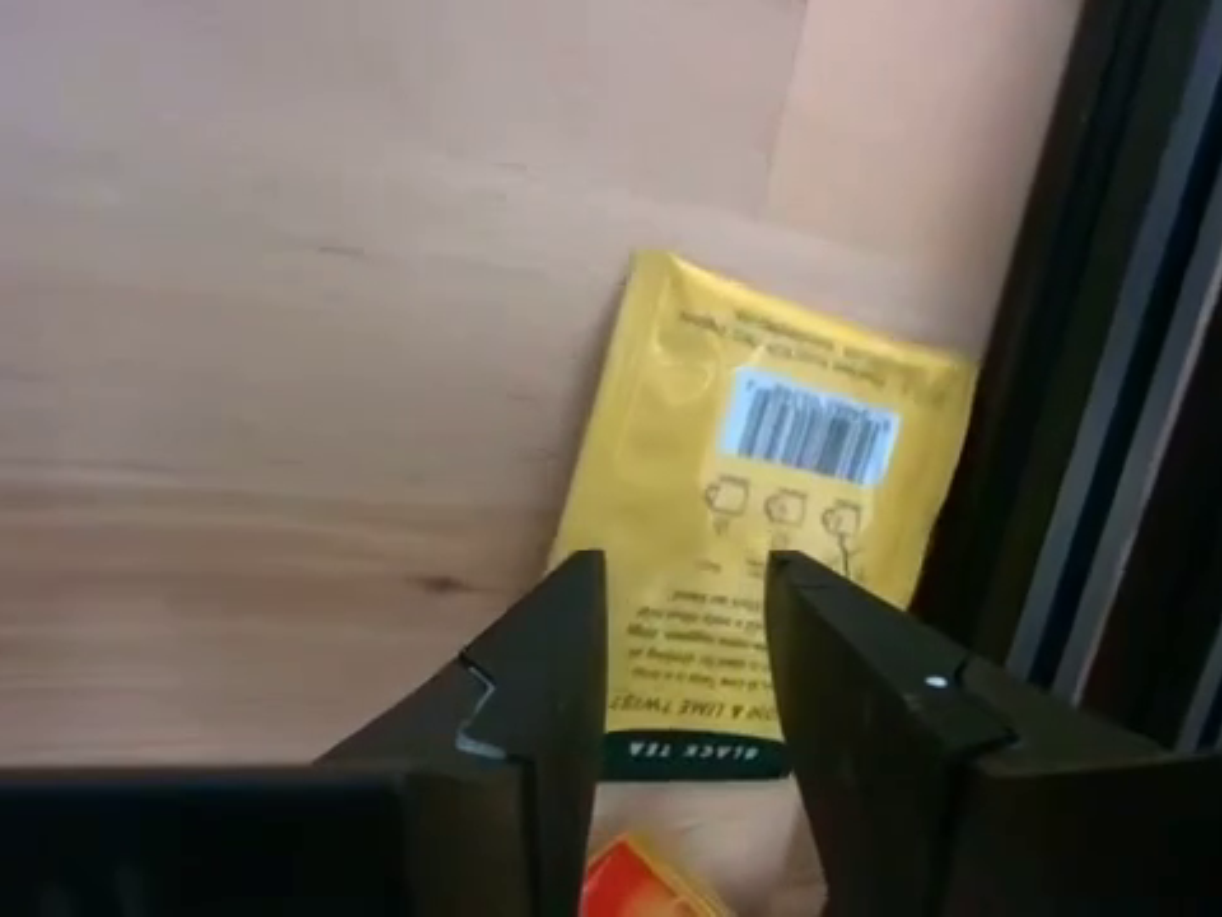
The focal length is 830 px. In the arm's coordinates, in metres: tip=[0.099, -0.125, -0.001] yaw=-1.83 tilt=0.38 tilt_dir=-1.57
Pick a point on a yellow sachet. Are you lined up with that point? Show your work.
Yellow sachet: at (777, 421)
Going straight down, the gripper lands at: (662, 564)
Offset right in the image ≈ 0.019 m
Offset up in the image ≈ 0.019 m
Image right, in the arm's axes = (cos(yaw), sin(yaw)) = (cos(-1.83), sin(-1.83)) = (-0.256, -0.967)
Image up, in the arm's axes = (-sin(yaw), cos(yaw)) = (0.967, -0.256)
Move = offset right * image right + offset up * image up = 0.019 * (-0.256, -0.967) + 0.019 * (0.967, -0.256) = (0.014, -0.023) m
Goal = tip + move = (0.099, -0.125) + (0.014, -0.023) = (0.113, -0.148) m
Distance to move = sqrt(0.014^2 + (-0.023)^2) = 0.027 m
Lined up (within 0.02 m)? 0.027 >= 0.02, so no
